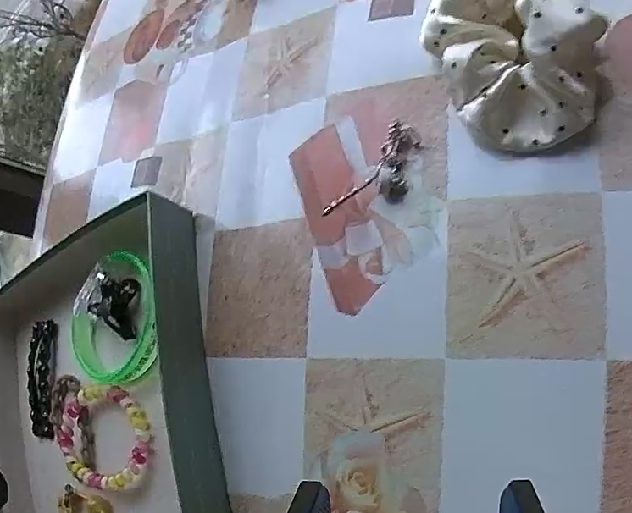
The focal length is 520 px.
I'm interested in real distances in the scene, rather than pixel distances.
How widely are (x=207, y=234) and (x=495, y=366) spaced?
16.8cm

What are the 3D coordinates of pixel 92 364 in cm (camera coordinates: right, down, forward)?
(-13.8, 5.8, 29.3)

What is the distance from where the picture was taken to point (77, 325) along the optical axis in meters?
0.301

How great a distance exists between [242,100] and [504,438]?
23.0 cm

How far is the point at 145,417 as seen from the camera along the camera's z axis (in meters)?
0.271

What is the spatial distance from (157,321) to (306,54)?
16.3 centimetres

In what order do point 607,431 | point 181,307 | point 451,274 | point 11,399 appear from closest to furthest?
point 607,431, point 451,274, point 181,307, point 11,399

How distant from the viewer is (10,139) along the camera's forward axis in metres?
3.644

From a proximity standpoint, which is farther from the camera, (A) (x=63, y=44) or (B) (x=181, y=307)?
(A) (x=63, y=44)

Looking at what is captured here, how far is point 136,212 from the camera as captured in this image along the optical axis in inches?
10.92

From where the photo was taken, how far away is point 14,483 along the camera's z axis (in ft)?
1.046

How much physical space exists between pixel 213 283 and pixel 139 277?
0.191ft

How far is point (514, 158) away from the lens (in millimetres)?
205

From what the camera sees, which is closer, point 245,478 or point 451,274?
point 451,274

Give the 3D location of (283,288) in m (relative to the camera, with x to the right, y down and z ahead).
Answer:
(-0.016, 0.015, 0.248)

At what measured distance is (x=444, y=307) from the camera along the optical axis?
20.4 centimetres

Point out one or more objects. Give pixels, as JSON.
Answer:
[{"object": "cream dotted scrunchie", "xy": [519, 59]}]

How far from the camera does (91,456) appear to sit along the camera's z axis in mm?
288
